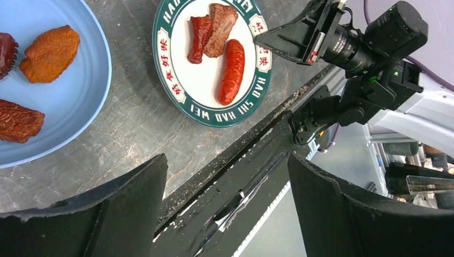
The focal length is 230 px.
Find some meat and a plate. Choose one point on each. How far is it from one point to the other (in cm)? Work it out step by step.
Meat: at (51, 53), depth ≈ 21.9 cm
Plate: at (189, 80), depth ≈ 30.0 cm
Difference in the image plane ≈ 11.8 cm
Depth difference = 30.0 - 21.9 = 8.1 cm
Straight-line distance = √(difference in the image plane² + depth difference²) = √(11.8² + 8.1²) = 14.3 cm
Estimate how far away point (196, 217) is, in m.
0.330
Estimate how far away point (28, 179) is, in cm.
21.6
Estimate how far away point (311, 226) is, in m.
0.105
